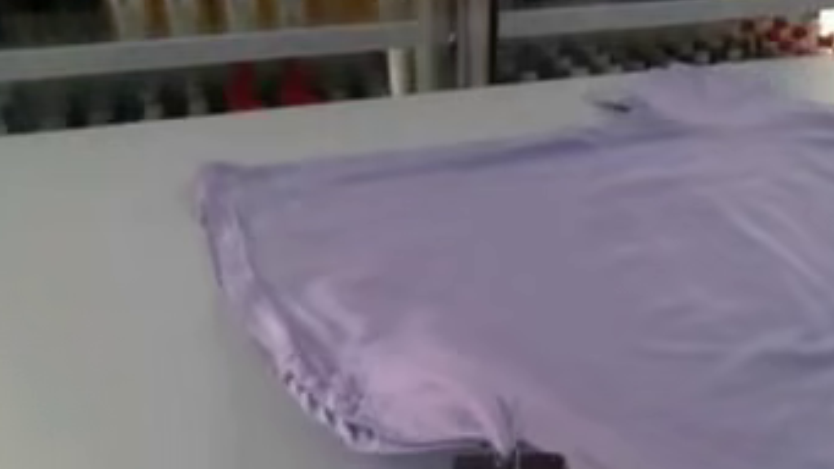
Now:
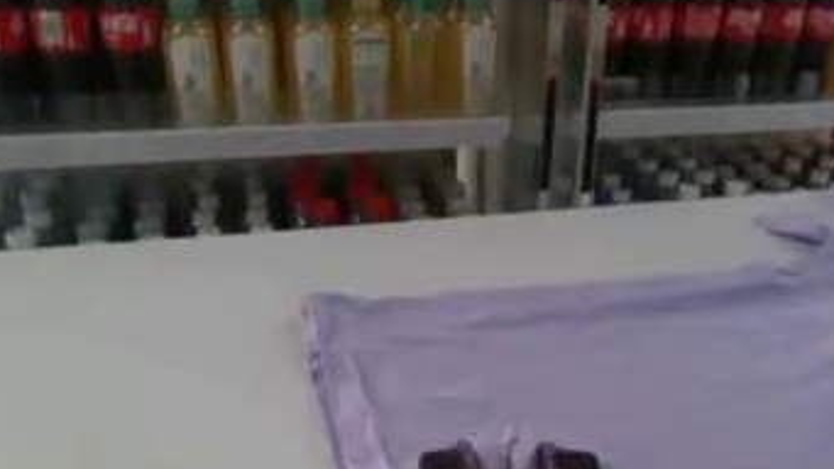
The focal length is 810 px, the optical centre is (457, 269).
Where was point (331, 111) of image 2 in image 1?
[256, 20]
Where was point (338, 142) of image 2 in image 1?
[265, 49]
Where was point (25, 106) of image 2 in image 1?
out of view
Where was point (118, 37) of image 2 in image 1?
out of view
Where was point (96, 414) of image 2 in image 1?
[34, 245]
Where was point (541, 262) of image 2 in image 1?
[397, 133]
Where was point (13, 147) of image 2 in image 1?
out of view
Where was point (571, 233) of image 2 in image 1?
[427, 110]
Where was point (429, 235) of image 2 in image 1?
[309, 116]
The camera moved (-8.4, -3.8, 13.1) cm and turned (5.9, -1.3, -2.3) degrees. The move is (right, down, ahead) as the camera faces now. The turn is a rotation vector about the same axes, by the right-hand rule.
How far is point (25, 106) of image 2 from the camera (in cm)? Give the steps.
Match in image 1: out of view, so can't triangulate
Depth: about 95.5 cm
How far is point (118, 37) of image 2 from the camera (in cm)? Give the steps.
Match in image 1: out of view, so can't triangulate
Depth: about 94.6 cm
